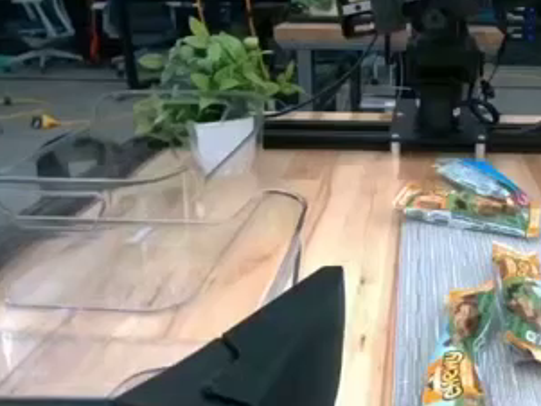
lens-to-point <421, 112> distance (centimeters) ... 71.9
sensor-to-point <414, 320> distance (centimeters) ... 39.7
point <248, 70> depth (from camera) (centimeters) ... 62.7
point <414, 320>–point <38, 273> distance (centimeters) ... 30.2
